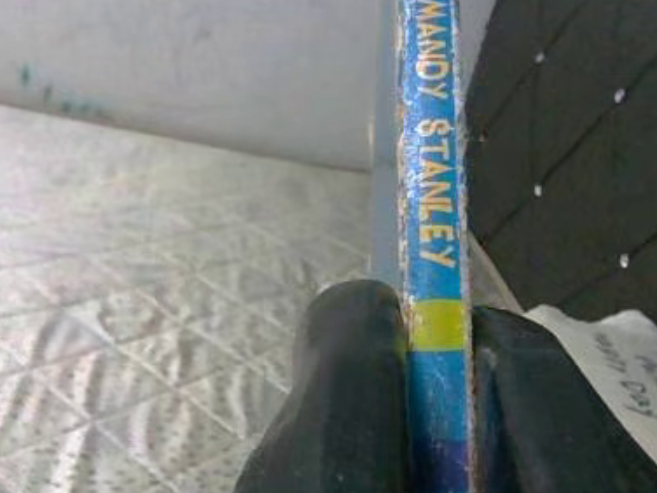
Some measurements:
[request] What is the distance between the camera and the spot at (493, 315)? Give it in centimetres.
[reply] Around 8.7 cm
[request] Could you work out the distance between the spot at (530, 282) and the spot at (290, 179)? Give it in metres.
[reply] Around 0.504 m
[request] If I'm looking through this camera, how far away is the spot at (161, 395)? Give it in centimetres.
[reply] Around 70.7 cm
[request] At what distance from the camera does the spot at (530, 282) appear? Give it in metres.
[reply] Around 1.037 m
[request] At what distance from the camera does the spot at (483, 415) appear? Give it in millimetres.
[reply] Around 75 mm
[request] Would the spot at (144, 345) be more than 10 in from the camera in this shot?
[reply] Yes
